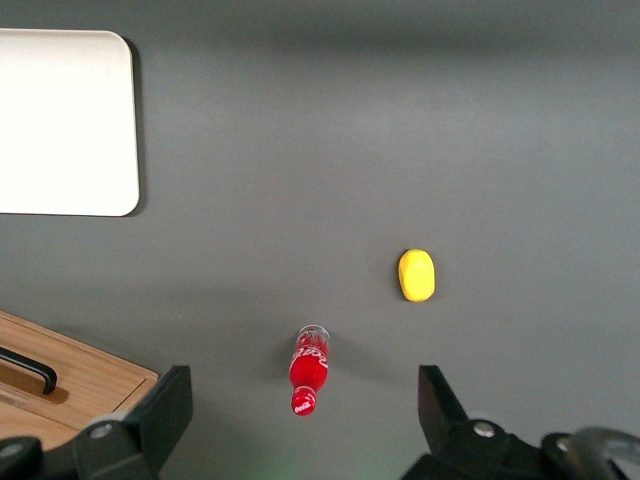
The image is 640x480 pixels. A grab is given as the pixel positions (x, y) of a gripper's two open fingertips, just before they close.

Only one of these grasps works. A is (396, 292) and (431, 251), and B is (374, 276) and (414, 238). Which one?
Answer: A

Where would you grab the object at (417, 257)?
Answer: [[390, 274], [436, 271]]

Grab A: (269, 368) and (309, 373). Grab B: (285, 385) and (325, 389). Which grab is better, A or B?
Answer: B

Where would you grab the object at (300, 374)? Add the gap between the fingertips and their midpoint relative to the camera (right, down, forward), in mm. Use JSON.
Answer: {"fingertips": [[285, 384], [325, 389]], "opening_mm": 51, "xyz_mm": [-24, 183, 481]}

